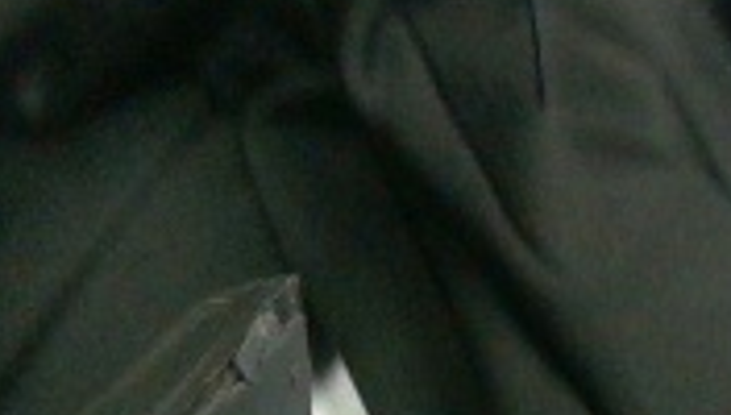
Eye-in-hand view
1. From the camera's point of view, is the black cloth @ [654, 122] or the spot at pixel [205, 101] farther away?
the spot at pixel [205, 101]
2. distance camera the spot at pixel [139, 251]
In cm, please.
11.8 cm
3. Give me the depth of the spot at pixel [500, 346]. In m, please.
0.096 m
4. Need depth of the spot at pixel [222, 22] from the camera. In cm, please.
13.4 cm
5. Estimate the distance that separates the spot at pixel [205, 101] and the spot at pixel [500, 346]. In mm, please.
58 mm
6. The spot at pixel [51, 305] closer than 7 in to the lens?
yes
